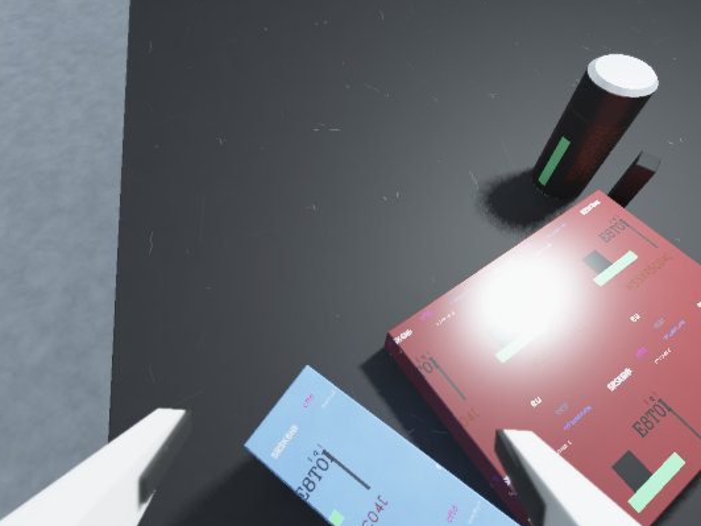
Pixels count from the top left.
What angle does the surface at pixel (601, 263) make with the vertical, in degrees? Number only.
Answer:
90
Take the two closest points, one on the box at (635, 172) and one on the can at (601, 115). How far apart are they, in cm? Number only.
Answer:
2
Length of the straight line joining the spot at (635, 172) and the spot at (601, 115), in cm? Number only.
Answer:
8
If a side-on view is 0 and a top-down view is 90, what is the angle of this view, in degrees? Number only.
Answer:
59
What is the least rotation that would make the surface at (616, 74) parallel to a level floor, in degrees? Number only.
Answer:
0
